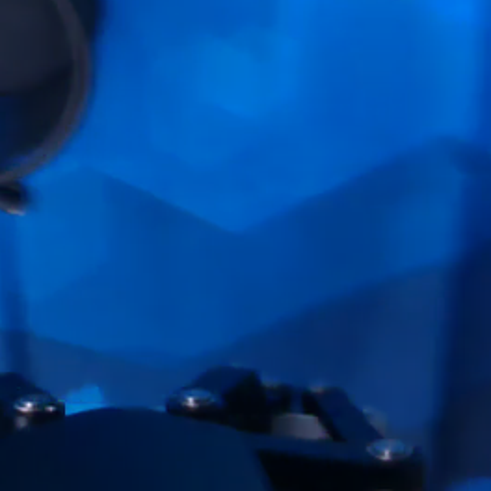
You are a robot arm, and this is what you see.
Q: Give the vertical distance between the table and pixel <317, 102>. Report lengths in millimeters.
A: Its height is 0 millimeters.
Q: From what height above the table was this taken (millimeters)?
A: The camera is at 361 millimeters.
